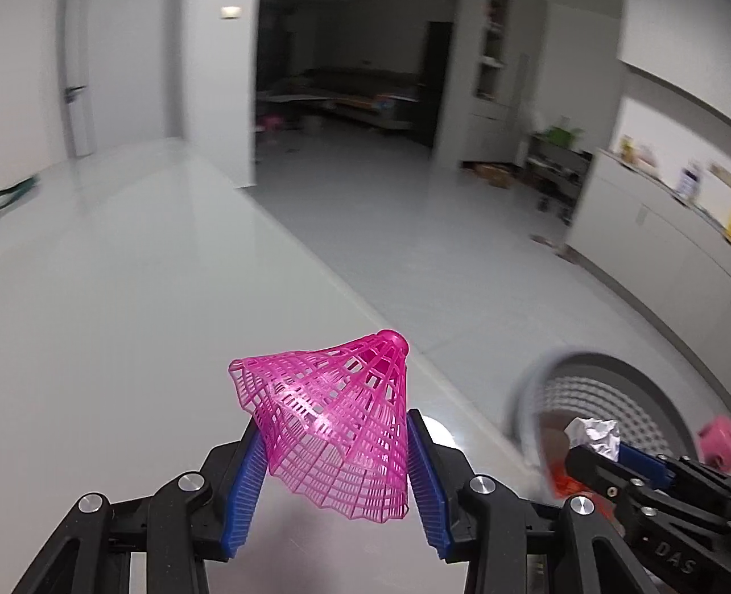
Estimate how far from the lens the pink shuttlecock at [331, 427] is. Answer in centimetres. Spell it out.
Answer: Ten centimetres
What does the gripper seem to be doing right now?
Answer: It is holding up a lightweight netted object, perhaps to move it or drop it in the bin.
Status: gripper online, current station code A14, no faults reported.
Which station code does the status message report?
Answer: The status message reports station code A14.
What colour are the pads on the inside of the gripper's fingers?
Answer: Blue.
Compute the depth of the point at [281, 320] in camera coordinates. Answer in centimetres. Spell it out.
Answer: Twenty-seven centimetres
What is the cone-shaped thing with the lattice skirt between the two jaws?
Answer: It looks like a plastic shuttlecock.
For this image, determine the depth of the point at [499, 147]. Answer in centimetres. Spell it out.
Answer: Three hundred fifty-seven centimetres
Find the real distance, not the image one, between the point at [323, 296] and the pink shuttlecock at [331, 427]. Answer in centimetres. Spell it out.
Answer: Twenty centimetres
